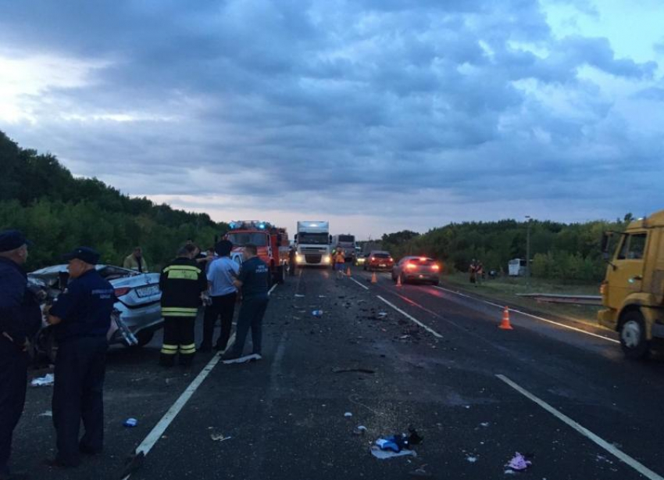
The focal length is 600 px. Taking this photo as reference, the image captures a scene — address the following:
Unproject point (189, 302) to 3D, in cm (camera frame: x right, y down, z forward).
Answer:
(-206, 91, 864)

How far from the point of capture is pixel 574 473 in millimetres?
5059

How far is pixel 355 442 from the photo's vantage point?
5695mm

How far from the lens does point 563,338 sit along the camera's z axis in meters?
13.2

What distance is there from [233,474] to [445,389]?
382 centimetres

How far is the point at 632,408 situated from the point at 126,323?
7.18m

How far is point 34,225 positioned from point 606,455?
19.0 meters

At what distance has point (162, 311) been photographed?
867cm

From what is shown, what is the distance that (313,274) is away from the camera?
126 ft

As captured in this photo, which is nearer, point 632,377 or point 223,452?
point 223,452

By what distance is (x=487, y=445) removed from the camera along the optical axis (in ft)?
18.7

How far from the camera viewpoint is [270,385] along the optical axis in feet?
26.0

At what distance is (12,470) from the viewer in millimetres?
4898

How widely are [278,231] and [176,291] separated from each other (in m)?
20.1

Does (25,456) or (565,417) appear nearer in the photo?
(25,456)

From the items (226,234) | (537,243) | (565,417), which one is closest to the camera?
(565,417)

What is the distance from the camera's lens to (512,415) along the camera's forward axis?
6.74 meters

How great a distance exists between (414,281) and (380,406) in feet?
82.3

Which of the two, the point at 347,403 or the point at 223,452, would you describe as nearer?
the point at 223,452

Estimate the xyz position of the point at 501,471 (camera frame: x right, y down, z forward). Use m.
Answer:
(1.43, 1.96, 5.05)

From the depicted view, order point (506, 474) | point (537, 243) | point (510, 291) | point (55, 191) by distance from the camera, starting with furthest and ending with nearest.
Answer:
point (537, 243) > point (55, 191) > point (510, 291) > point (506, 474)

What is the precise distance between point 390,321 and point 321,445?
32.2ft

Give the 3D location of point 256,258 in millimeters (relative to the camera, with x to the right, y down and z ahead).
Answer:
(-1232, 300, 9773)
